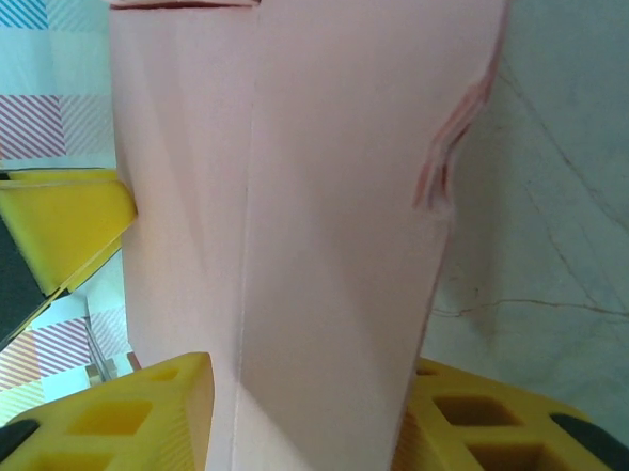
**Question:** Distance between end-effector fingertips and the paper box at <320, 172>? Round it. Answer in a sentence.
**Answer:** Right now, the paper box at <320, 172> is 2 inches from the gripper tips.

